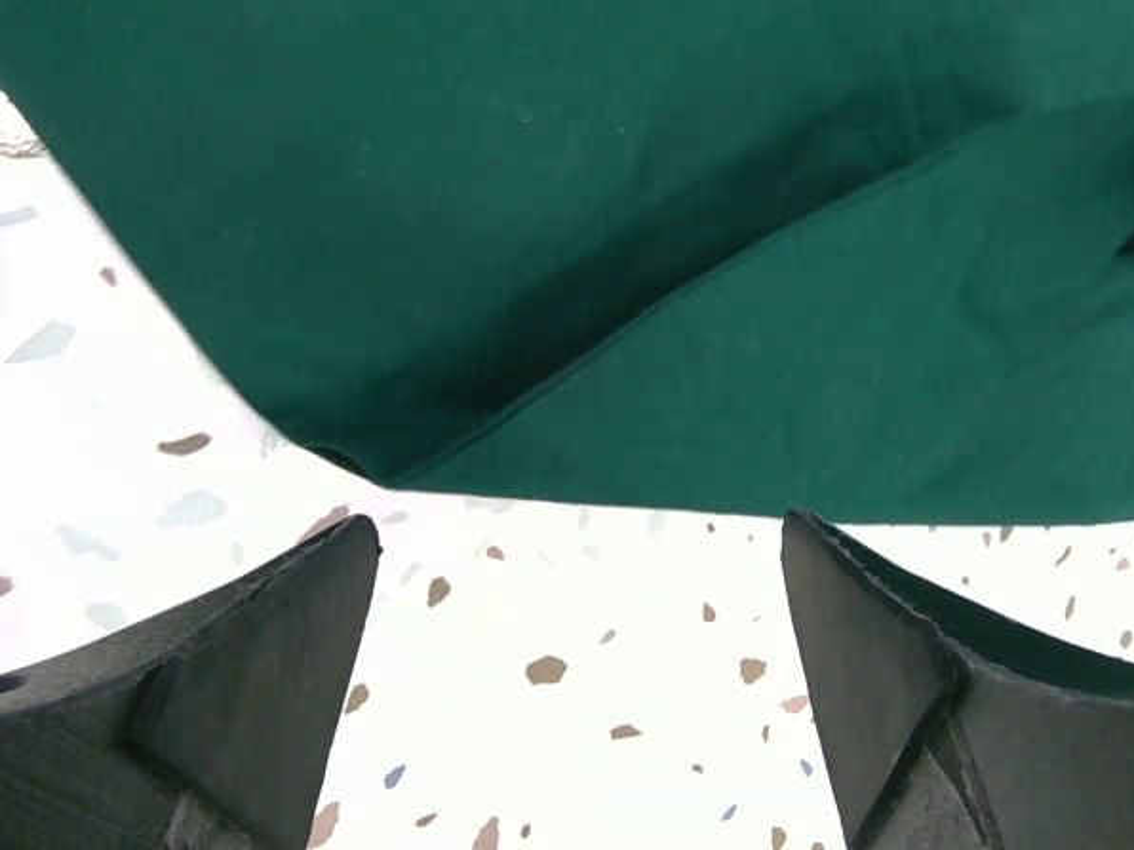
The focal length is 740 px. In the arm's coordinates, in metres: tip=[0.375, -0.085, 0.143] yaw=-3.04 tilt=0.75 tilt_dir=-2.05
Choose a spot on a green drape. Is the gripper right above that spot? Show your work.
Green drape: at (573, 128)
Spot straight below the gripper: (426, 393)
Gap right in the image ≈ 0.056 m
Gap up in the image ≈ 0.091 m
Image right, in the arm's axes = (cos(yaw), sin(yaw)) = (cos(-3.04), sin(-3.04)) = (-0.995, -0.101)
Image up, in the arm's axes = (-sin(yaw), cos(yaw)) = (0.101, -0.995)
Move = gap right × image right + gap up × image up = 0.056 × (-0.995, -0.101) + 0.091 × (0.101, -0.995) = (-0.047, -0.096) m
Target = tip + move = (0.375, -0.085) + (-0.047, -0.096) = (0.328, -0.181) m
Distance to move = √((-0.047)² + (-0.096)²) = 0.107 m
Lined up (within 0.02 m)? 0.107 ≥ 0.02, so no
